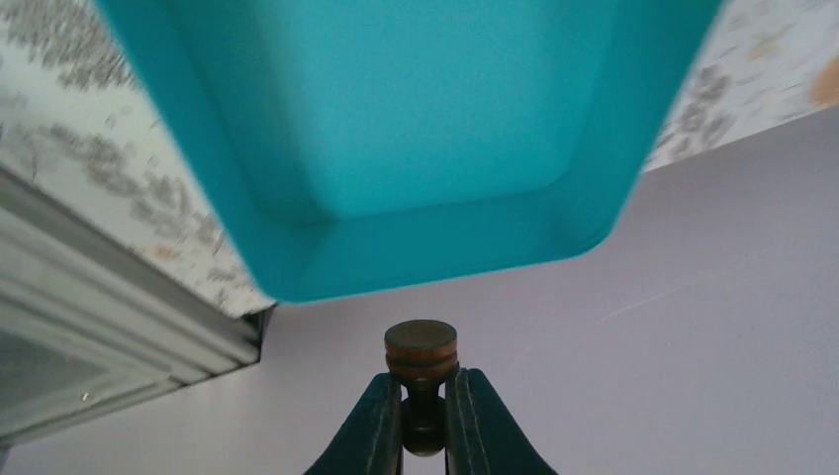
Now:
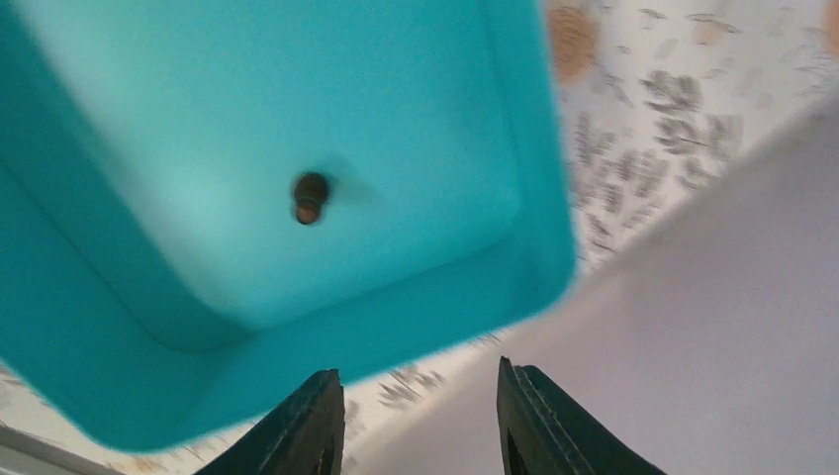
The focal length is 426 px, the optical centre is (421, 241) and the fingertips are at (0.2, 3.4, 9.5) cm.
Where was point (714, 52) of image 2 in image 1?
[754, 67]
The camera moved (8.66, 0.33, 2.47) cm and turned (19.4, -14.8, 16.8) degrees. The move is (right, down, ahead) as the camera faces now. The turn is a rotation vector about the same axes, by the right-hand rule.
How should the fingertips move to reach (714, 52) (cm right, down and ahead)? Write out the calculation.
Same point in image 1: (754, 67)
Lens distortion: small
Without the rotation = (754, 67) rotated by (-19.4, 14.8, -16.8) degrees = (856, 83)
Shift in x = 856 - 714 = 142 px
Pixels from centre = 856 - 421 = 435 px
Depth = (focal length * move right - pixels from centre * move ahead) / shift = (426 * 8.66 - 435 * 2.47) / 142 = (3689.16 - 1074.45) / 142 = 2614.71 / 142 = 18.4 cm
Right of the camera ≈ 12.8 cm
Down from the camera ≈ -8.3 cm
From the fingertips = (right, down, depth) - fingertips = (12.8, -8.3, 18.4) - (0.2, 3.4, 9.5) = (12.6, -11.7, 8.9) cm
If I closed now, would that point be between the fingertips? no
